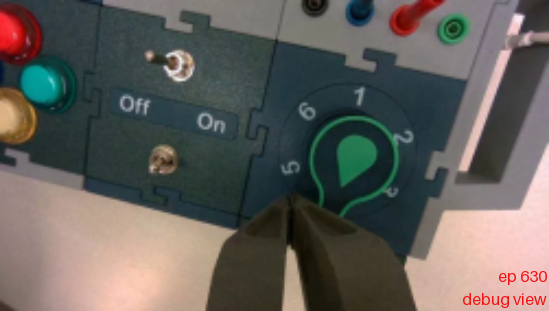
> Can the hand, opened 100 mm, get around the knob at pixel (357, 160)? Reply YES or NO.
YES
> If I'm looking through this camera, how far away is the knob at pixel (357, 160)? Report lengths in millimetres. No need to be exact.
approximately 129 mm
